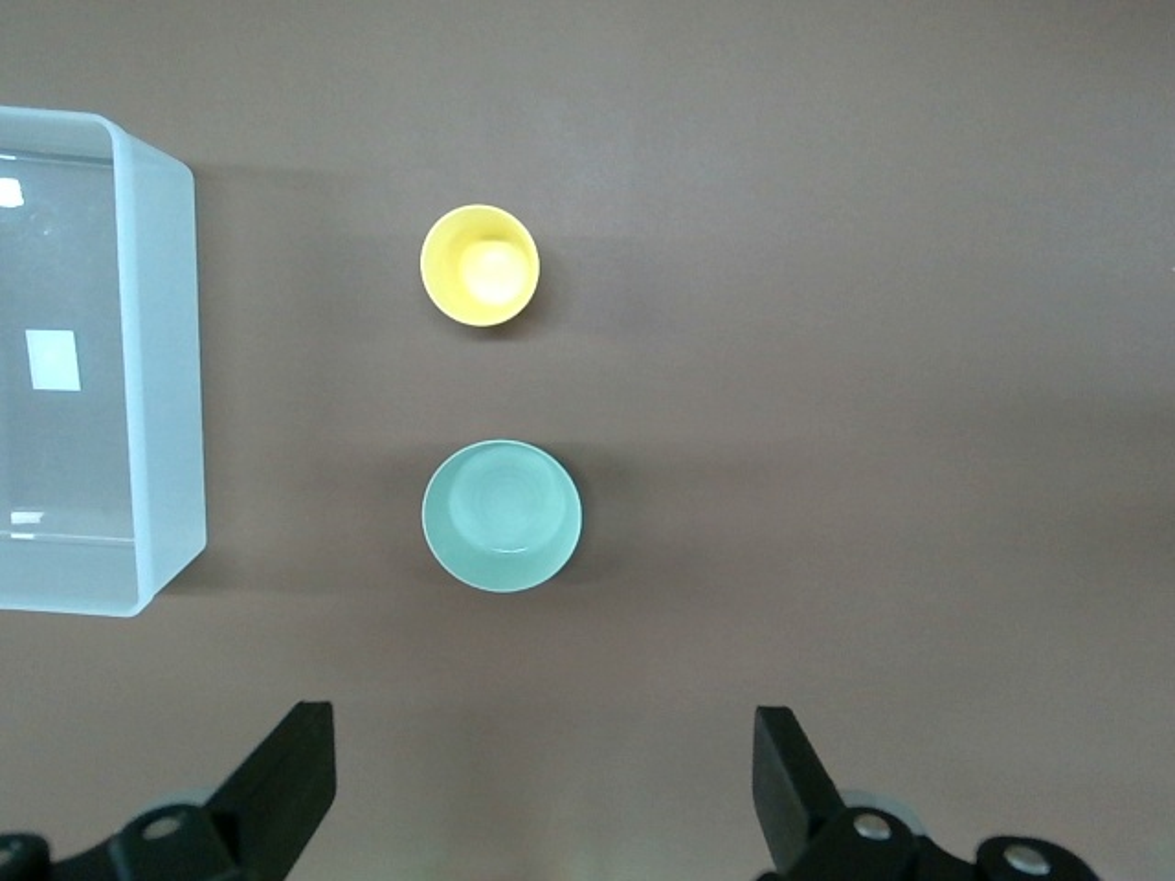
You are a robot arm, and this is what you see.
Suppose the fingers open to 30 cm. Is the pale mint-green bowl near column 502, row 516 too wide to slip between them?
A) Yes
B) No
B)
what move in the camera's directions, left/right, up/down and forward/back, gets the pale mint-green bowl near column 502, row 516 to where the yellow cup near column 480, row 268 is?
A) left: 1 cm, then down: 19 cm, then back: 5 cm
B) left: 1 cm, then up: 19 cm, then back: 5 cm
B)
